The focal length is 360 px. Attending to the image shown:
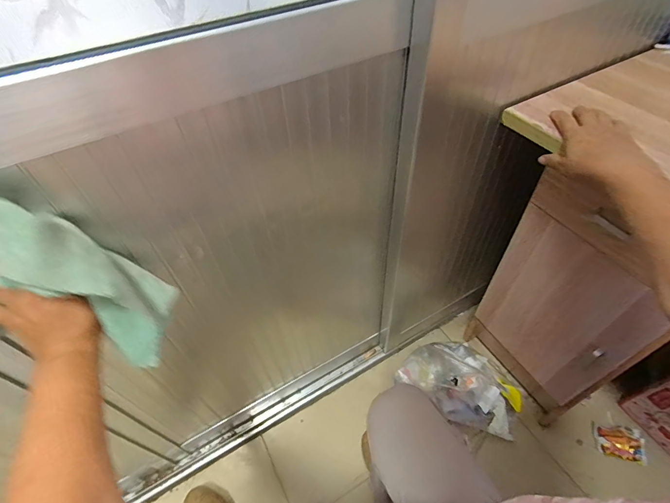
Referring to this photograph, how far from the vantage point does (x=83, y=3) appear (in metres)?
0.28

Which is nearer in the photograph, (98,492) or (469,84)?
(98,492)

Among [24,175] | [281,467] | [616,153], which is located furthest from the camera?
[281,467]

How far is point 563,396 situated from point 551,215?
1.380ft

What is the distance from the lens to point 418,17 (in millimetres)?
409

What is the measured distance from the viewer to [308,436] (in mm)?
932

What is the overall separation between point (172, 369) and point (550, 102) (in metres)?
0.78

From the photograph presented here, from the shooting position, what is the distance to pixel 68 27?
284mm

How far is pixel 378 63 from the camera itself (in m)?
0.44

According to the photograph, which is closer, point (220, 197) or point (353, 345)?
point (220, 197)

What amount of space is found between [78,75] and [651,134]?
0.83 m

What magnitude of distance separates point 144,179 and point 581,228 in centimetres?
63.4

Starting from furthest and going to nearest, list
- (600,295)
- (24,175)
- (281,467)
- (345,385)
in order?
(345,385), (281,467), (600,295), (24,175)

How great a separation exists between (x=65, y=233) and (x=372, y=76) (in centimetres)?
38.2

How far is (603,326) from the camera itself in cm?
60.3

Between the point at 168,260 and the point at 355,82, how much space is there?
0.33m

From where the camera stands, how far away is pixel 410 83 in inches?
18.45

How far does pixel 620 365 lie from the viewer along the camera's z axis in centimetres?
61.3

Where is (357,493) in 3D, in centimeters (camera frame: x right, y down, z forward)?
(5.4, 57.9, 85.7)

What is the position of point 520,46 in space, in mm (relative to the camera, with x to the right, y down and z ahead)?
(256, -282, 495)

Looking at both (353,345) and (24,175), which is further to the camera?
(353,345)

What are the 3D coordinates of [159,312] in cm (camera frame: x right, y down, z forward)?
(-21.2, 7.4, 43.4)

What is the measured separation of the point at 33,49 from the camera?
0.920 feet
